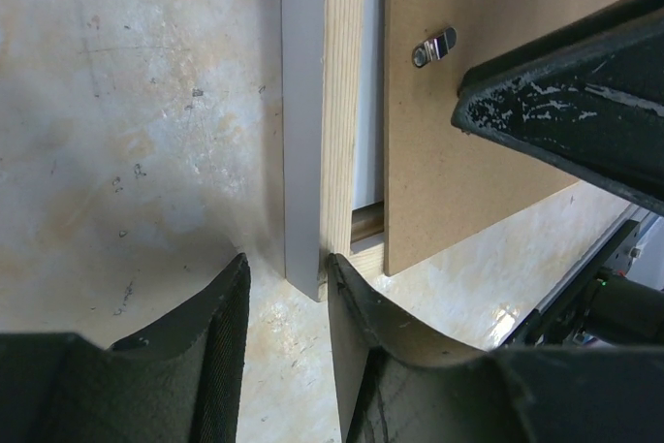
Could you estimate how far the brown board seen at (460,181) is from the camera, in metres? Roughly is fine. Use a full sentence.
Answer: In this image, the depth of the brown board is roughly 0.18 m.
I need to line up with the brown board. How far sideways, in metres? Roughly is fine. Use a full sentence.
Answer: The lateral shift required before the jaws line up with the brown board is 0.07 m right.
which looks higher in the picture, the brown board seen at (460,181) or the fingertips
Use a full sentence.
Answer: In the picture, the brown board seen at (460,181) appears higher than the fingertips.
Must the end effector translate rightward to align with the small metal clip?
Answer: yes
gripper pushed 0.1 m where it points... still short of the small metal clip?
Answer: no
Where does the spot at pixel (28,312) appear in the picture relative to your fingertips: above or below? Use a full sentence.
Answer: In the picture, the spot at pixel (28,312) is below the fingertips.
